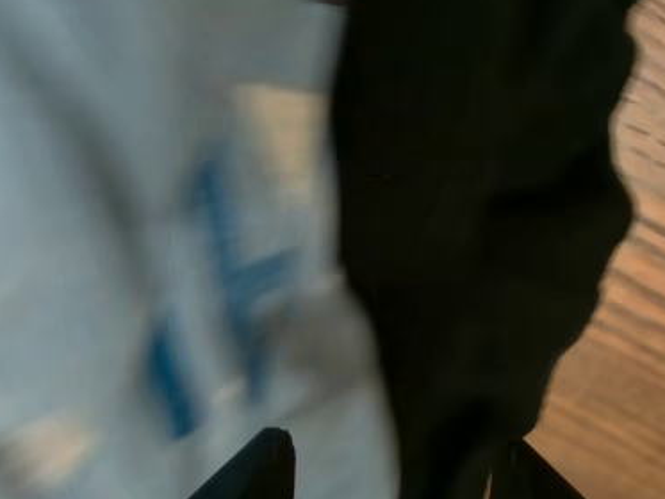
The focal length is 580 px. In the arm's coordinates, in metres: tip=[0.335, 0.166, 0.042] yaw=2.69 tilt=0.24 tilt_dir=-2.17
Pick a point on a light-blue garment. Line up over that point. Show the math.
Light-blue garment: pixel (79, 196)
Spot straight below the gripper: (386, 392)
Error right in the image ≈ -0.053 m
Error up in the image ≈ 0.041 m
Image right, in the arm's axes = (cos(yaw), sin(yaw)) = (cos(2.69), sin(2.69)) = (-0.900, 0.436)
Image up, in the arm's axes = (-sin(yaw), cos(yaw)) = (-0.436, -0.900)
Move = error right * image right + error up * image up = -0.053 * (-0.900, 0.436) + 0.041 * (-0.436, -0.900) = (0.030, -0.060) m
Goal = tip + move = (0.335, 0.166) + (0.030, -0.060) = (0.365, 0.106) m
Distance to move = sqrt(0.030^2 + (-0.060)^2) = 0.067 m
Lined up already (within 0.02 m)? 0.067 >= 0.02, so no
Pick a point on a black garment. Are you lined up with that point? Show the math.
Black garment: pixel (487, 57)
Spot straight below the gripper: (386, 392)
Error right in the image ≈ 0.019 m
Error up in the image ≈ 0.066 m
Image right, in the arm's axes = (cos(yaw), sin(yaw)) = (cos(2.69), sin(2.69)) = (-0.900, 0.436)
Image up, in the arm's axes = (-sin(yaw), cos(yaw)) = (-0.436, -0.900)
Move = error right * image right + error up * image up = 0.019 * (-0.900, 0.436) + 0.066 * (-0.436, -0.900) = (-0.046, -0.051) m
Goal = tip + move = (0.335, 0.166) + (-0.046, -0.051) = (0.289, 0.115) m
Distance to move = sqrt((-0.046)^2 + (-0.051)^2) = 0.069 m
Lined up (within 0.02 m)? 0.069 >= 0.02, so no
